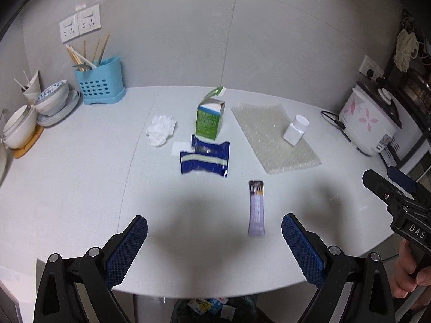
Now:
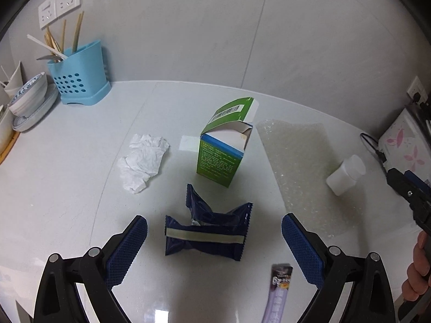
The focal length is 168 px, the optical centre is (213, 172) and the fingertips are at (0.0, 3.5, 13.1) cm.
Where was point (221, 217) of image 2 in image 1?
[212, 147]
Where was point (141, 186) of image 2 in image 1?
[163, 141]
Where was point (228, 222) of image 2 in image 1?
[216, 150]
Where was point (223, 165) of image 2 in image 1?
[210, 123]
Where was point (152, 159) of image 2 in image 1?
[169, 126]
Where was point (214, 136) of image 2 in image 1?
[205, 106]
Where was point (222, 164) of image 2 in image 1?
[210, 122]
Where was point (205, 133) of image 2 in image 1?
[200, 105]
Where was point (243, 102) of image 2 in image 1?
[218, 88]
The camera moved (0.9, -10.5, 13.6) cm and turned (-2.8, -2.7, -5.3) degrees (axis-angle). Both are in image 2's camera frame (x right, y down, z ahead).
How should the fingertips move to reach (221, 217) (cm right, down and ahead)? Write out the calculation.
Same point in image 1: (212, 147)
Lens distortion: small
Corrected for the turn = (212, 147) rotated by (2.8, 2.7, 5.3) degrees = (223, 139)
Parallax in y = 139 - 217 = -78 px
Pixels from centre = 139 - 172 = -33 px
Depth = (focal length * move down - pixels from centre * move ahead) / parallax = (168 * (-10.5) - (-33) * 13.6) / (-78) = (-1764 - (-448.8)) / (-78) = -1315.2 / (-78) = 16.9 cm
Right of the camera ~ 0.8 cm
Down from the camera ~ 4.7 cm
From the fingertips = (right, down, depth) - fingertips = (0.8, 4.7, 16.9) - (0.0, 3.5, 13.1) = (0.8, 1.2, 3.8) cm
Would closing now pinch that exact spot? no
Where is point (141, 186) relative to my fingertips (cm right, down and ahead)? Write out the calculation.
Same point in image 1: (163, 141)
Lens distortion: too large to triangulate
Depth by eye ~ 19.1 cm
Right of the camera ~ -8.7 cm
Down from the camera ~ 1.8 cm
From the fingertips = (right, down, depth) - fingertips = (-8.7, 1.8, 19.1) - (0.0, 3.5, 13.1) = (-8.7, -1.7, 6.0) cm
Would closing now pinch that exact spot? no
